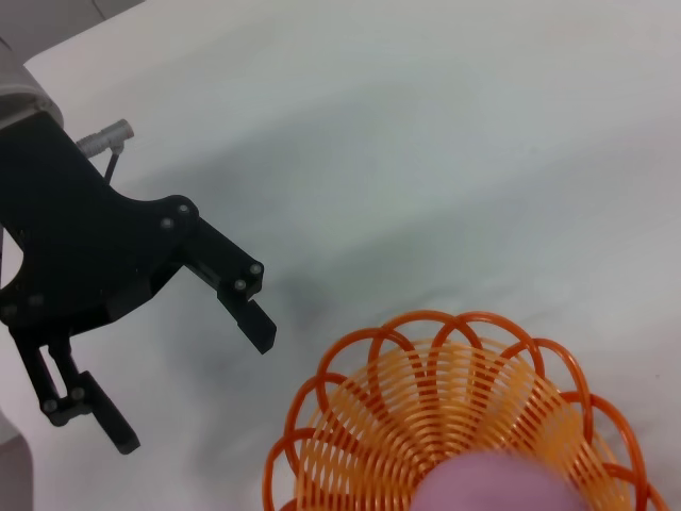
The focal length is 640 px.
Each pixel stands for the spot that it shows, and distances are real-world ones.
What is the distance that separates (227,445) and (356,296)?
0.094 m

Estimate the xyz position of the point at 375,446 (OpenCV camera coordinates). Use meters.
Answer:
(0.011, 0.076, 0.258)

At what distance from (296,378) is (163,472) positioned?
0.239ft

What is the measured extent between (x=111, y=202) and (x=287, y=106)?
20.1 cm

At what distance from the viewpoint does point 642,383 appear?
0.835 ft

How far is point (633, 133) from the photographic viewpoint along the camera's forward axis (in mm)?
335

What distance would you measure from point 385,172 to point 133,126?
0.225 meters

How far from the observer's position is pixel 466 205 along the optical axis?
34.0 centimetres

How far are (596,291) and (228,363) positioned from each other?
17.8cm

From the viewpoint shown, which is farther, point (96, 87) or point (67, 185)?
point (96, 87)

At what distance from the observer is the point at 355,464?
254 millimetres

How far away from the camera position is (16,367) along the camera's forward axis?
37.0 centimetres

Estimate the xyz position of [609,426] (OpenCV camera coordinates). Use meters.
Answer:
(0.100, 0.065, 0.249)

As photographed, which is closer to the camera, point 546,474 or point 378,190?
point 546,474

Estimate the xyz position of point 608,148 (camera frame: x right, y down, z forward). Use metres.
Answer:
(0.134, -0.056, 0.334)

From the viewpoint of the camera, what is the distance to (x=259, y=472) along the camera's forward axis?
0.282 m

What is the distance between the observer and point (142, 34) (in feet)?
1.911

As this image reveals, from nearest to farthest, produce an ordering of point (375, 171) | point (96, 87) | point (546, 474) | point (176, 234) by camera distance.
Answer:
1. point (546, 474)
2. point (176, 234)
3. point (375, 171)
4. point (96, 87)

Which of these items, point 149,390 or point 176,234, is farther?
point 149,390

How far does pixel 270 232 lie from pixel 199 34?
260 mm

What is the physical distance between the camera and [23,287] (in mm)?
249

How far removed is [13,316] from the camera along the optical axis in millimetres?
243

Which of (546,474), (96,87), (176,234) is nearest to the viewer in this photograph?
(546,474)
